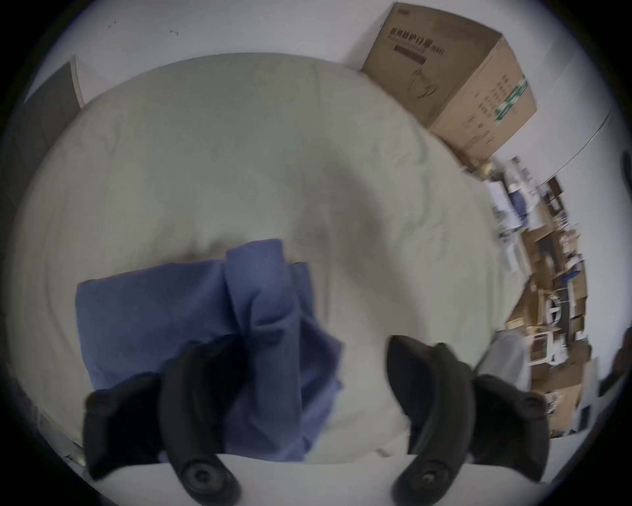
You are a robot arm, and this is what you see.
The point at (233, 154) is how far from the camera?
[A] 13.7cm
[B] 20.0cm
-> B
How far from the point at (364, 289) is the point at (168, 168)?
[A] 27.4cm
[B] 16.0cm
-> A
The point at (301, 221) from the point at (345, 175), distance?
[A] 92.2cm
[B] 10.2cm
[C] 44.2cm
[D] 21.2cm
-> B
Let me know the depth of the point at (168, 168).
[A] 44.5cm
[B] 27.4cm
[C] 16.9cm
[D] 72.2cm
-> C
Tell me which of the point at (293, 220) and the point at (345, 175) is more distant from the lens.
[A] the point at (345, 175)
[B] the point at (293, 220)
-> A
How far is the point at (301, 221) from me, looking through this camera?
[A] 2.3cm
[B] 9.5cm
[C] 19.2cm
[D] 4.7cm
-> C
